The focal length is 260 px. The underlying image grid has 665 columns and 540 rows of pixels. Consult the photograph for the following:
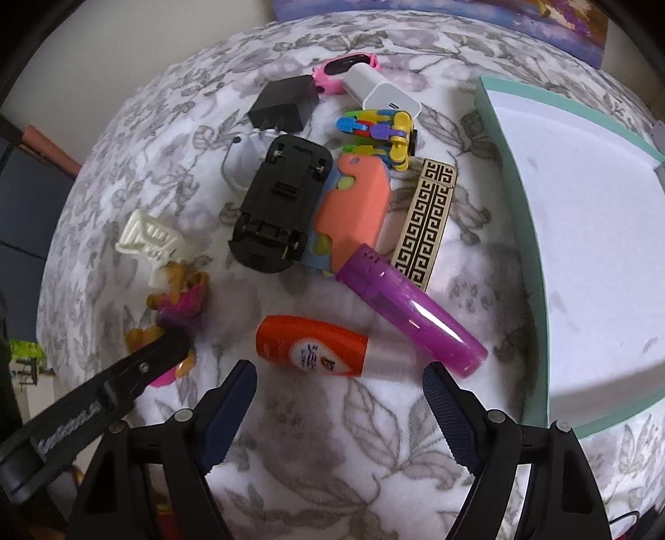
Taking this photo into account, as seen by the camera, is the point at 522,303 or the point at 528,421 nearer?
the point at 528,421

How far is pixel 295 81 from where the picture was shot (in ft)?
0.520

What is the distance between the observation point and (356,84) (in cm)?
13.6

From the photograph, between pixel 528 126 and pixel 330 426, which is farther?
pixel 528 126

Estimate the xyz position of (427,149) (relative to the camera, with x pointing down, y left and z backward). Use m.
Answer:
(-0.080, -0.061, -0.148)

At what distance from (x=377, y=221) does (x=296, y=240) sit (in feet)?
0.134

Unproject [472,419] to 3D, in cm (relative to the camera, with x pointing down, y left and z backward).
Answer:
(4.5, -4.4, -6.1)

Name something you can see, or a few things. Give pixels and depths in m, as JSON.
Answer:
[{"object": "teal tray", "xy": [526, 232], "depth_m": 0.101}, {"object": "white watch", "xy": [245, 155], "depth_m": 0.149}, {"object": "orange glue stick", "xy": [312, 348], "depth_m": 0.109}, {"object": "black toy car", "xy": [282, 207], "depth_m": 0.118}]

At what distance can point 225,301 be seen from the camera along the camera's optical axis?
0.149 m

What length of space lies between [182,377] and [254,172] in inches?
5.70

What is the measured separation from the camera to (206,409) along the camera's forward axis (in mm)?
68

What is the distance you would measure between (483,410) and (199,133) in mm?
303

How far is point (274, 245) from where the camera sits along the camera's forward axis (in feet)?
0.378

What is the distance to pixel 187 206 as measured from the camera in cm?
18.3

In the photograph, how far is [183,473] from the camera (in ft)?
0.135

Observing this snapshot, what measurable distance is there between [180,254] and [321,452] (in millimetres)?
148

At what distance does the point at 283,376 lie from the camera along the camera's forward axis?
0.127 metres

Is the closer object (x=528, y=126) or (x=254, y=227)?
(x=254, y=227)
